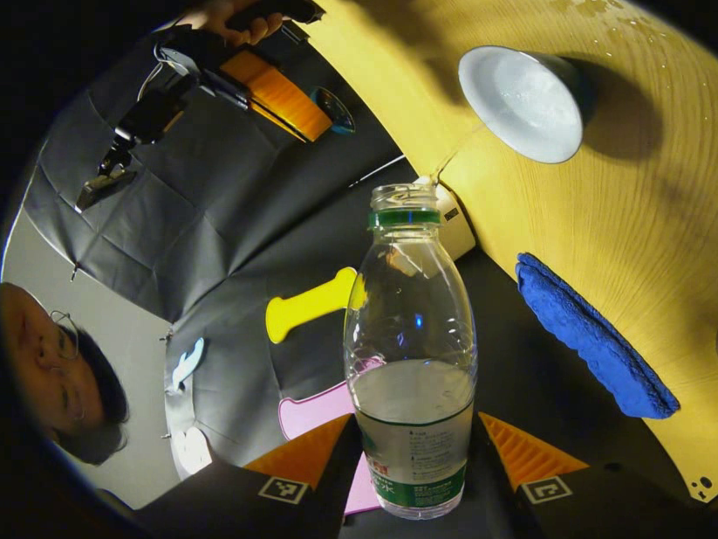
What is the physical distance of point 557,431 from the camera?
0.878 ft

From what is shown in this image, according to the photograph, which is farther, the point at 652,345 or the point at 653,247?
the point at 652,345

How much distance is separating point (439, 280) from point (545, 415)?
1.317 ft

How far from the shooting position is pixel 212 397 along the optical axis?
0.666 meters

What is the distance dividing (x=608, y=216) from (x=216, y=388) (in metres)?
0.916

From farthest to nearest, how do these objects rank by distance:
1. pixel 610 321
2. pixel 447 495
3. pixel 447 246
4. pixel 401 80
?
pixel 447 246
pixel 401 80
pixel 610 321
pixel 447 495

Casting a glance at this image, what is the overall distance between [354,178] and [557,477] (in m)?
0.785

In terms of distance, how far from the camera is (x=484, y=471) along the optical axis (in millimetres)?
73

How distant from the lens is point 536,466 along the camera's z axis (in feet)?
0.195

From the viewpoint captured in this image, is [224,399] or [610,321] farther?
[224,399]

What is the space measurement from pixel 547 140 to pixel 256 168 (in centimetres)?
83.6

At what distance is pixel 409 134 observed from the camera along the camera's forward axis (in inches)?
17.34

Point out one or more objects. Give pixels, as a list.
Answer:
- table (695, 197)
- teacup (525, 101)
- water bottle (411, 346)

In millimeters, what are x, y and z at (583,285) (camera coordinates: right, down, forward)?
(228, 14, 219)

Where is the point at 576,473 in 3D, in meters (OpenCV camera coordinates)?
(0.066, 0.075, 0.045)

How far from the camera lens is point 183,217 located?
85.5 cm

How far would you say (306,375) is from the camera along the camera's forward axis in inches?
21.97

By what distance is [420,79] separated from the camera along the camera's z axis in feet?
0.753
